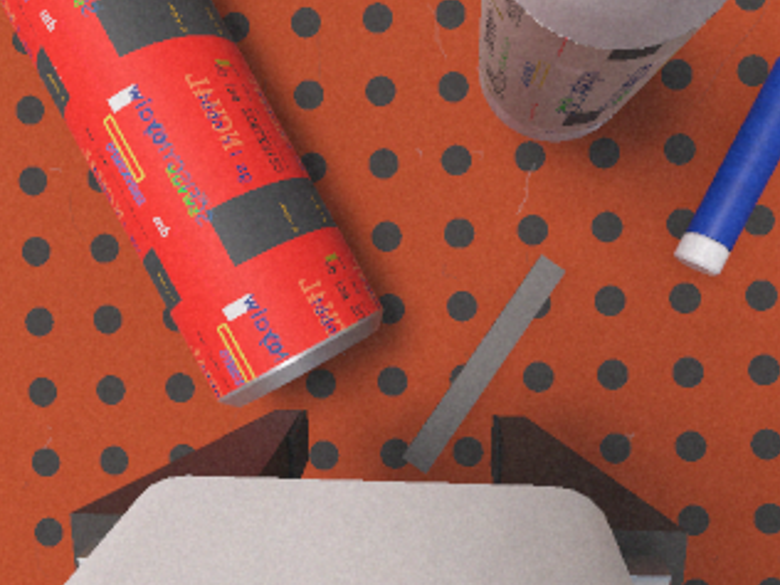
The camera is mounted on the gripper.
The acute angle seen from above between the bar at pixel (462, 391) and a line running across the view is 56°.
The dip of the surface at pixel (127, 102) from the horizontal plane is 2°.
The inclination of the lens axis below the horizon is 83°.
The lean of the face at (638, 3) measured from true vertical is 20°.
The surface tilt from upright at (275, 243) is 58°.
